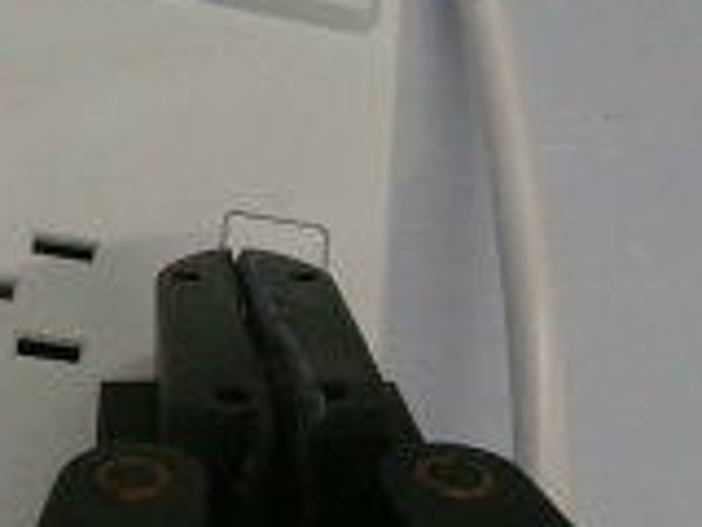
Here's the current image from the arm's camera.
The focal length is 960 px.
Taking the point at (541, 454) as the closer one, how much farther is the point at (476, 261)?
0.031 m
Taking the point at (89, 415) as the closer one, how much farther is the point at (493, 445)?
0.045 m
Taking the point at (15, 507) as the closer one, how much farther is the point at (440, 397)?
0.050 m
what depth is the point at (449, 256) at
0.163 m
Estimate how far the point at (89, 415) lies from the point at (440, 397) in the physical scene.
0.063 m
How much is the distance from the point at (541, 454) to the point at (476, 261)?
0.041 m
